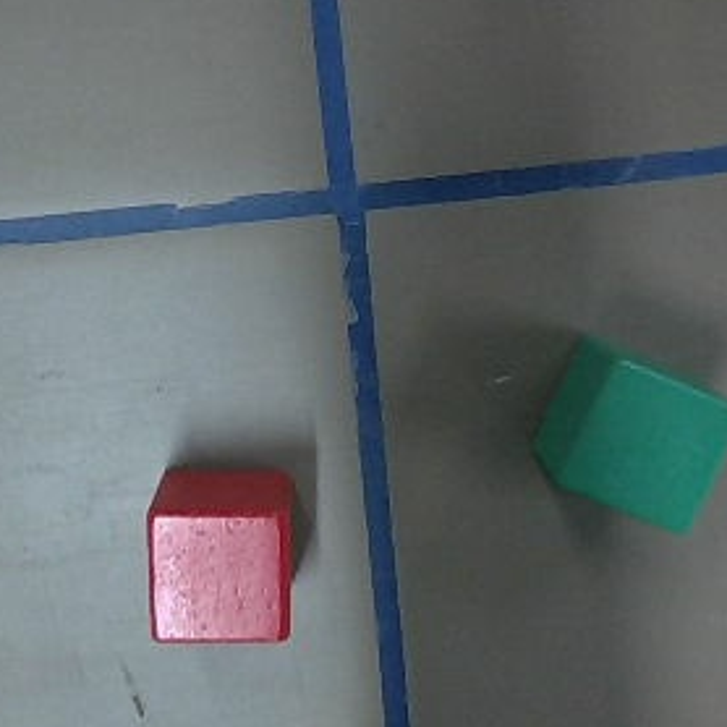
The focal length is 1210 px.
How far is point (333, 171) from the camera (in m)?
0.443
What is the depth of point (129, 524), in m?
0.472
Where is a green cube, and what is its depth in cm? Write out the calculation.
Pixel: (631, 438)
Edge pixels: (553, 400), (716, 477)
Apparent size = √((716 - 553)² + (477 - 400)²) = 180 px
True size ≈ 6.3 cm
Depth = focal length · true size / apparent size = 1210 · 6.3 / 180 = 42.4 cm
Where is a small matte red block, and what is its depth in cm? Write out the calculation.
Pixel: (218, 526)
Edge pixels: (220, 472), (220, 642)
Apparent size = 642 - 472 = 170 px
True size ≈ 6.3 cm
Depth = focal length · true size / apparent size = 1210 · 6.3 / 170 = 44.8 cm
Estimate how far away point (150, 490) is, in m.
0.469
